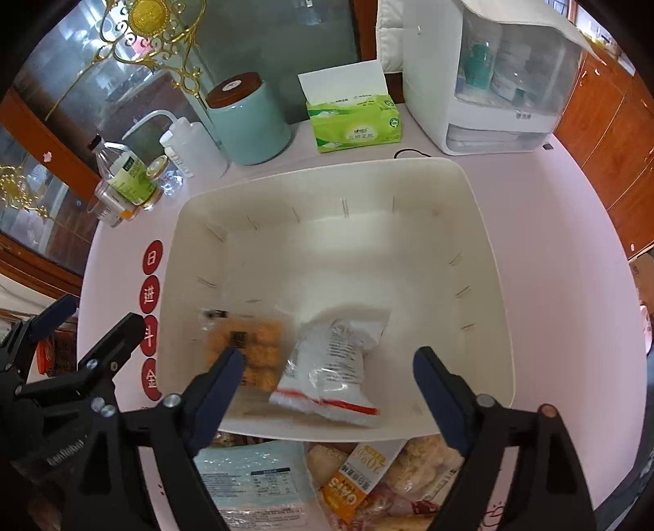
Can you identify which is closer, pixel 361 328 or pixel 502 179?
pixel 361 328

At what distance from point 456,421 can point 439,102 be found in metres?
0.33

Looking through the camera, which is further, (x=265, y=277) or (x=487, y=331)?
(x=265, y=277)

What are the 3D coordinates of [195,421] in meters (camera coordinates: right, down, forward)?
(-0.043, 0.046, 0.064)

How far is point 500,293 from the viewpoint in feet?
0.53

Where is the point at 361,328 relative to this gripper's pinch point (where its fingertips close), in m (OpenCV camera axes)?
(0.030, 0.007, 0.096)

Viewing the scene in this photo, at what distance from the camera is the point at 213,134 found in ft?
1.06

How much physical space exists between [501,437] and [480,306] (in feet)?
0.57

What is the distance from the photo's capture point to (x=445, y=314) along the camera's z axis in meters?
0.25

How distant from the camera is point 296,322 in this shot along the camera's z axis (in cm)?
27.1

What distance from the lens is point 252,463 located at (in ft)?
0.63

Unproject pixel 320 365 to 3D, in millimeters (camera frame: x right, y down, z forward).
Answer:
(-6, 67, 190)

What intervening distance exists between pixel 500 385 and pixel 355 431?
0.12 m

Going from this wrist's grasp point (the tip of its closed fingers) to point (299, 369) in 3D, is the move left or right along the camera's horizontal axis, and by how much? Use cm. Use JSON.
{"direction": "left", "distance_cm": 2.5}

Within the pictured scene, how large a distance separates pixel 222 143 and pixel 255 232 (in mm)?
172

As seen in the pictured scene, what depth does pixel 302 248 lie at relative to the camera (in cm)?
29.8

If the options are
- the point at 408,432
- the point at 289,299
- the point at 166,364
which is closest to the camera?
the point at 408,432

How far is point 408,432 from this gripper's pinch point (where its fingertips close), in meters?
0.09

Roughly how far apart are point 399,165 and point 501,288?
149 millimetres

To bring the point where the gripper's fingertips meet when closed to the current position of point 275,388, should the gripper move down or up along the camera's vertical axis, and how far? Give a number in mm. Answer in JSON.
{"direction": "down", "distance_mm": 65}

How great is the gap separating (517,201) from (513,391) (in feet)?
0.91

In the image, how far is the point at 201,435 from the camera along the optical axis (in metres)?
0.06

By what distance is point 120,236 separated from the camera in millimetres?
390

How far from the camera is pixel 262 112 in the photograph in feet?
0.93

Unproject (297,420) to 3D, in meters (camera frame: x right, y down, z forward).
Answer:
(-0.028, 0.126, 0.200)

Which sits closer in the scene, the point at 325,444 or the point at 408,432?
the point at 408,432

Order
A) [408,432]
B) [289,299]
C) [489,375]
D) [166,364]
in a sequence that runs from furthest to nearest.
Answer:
[289,299], [166,364], [489,375], [408,432]
